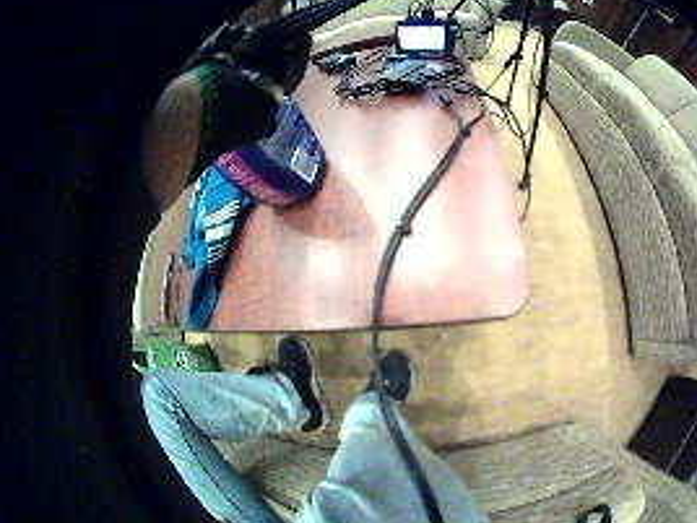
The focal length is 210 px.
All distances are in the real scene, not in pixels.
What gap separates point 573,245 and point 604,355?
0.43 metres

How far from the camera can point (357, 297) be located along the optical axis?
21.8 cm

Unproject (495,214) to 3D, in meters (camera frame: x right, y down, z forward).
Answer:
(0.154, -0.056, 0.190)

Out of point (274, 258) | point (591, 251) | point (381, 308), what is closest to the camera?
point (381, 308)

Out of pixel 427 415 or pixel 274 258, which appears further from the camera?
pixel 427 415

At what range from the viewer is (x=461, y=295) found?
17.7cm

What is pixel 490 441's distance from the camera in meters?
0.38

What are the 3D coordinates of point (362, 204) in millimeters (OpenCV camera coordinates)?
(14, -67, 251)

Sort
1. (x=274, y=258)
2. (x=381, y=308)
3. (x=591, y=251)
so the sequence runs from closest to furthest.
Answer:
(x=381, y=308), (x=274, y=258), (x=591, y=251)

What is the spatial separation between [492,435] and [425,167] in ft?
2.37

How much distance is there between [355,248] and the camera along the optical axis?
0.24m

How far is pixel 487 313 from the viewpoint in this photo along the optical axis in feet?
0.53

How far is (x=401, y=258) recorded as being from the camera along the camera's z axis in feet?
0.69

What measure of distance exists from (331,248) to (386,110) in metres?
0.25

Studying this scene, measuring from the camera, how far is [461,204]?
0.21 metres

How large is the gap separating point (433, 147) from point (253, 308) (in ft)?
1.02

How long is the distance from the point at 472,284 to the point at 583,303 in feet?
2.10

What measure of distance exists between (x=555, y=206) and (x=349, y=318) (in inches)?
31.41

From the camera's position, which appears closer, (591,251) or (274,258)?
(274,258)

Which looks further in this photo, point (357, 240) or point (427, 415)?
point (427, 415)

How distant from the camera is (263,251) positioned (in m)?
0.28

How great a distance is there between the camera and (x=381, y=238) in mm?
229

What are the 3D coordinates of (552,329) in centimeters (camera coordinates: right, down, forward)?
(57.9, 20.3, 39.3)
